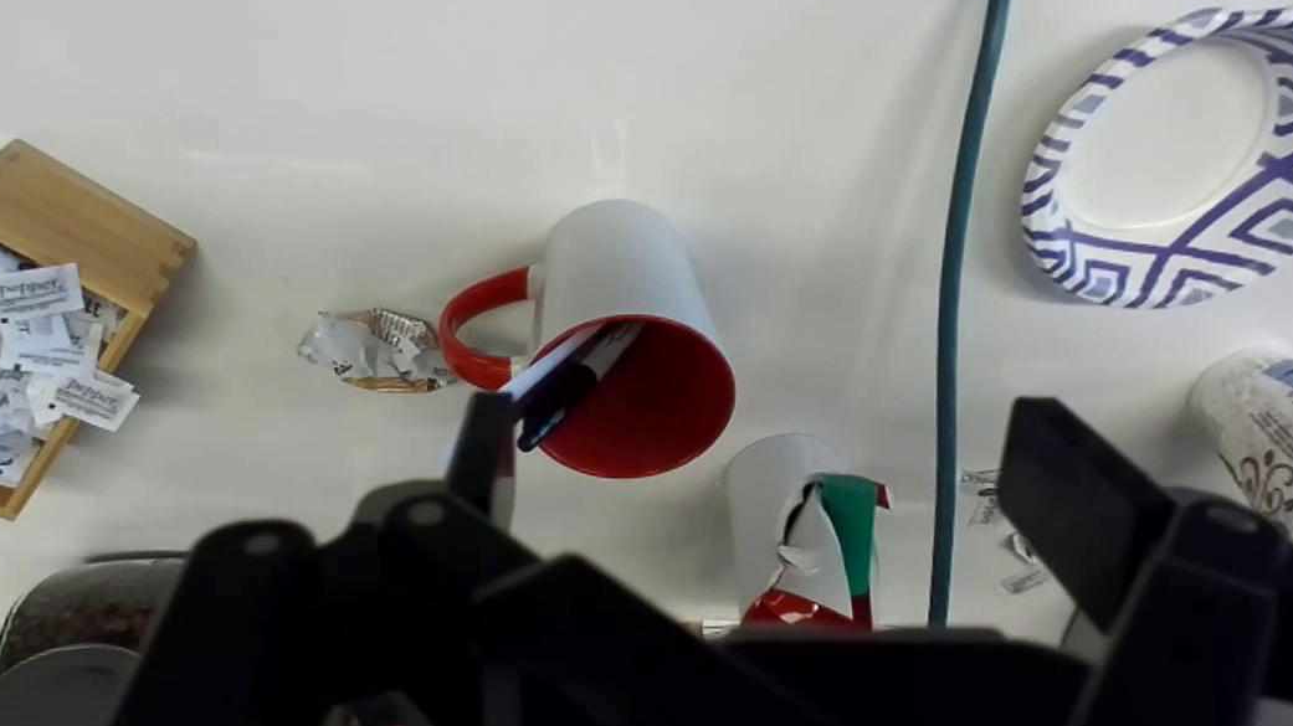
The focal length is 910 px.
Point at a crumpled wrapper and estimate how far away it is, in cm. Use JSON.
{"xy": [376, 351], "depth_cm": 46.3}
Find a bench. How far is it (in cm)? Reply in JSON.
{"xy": [339, 67], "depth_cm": 40.6}
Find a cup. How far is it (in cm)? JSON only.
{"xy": [620, 273], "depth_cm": 38.3}
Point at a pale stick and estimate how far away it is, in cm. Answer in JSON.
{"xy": [542, 367], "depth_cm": 37.0}
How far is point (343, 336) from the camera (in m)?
0.45
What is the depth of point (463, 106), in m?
0.42
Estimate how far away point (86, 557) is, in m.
0.59
